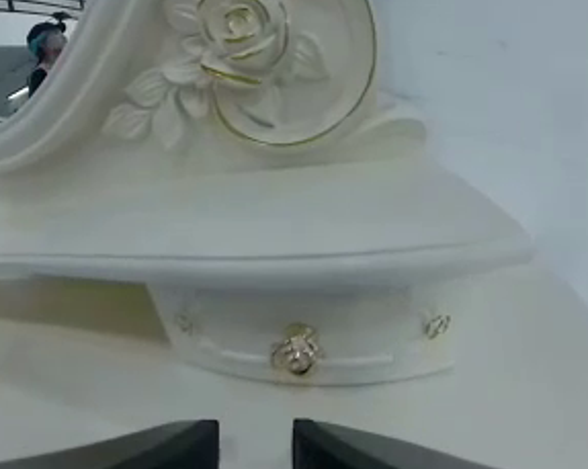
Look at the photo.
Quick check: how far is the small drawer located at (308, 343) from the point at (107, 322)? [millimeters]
184 mm.
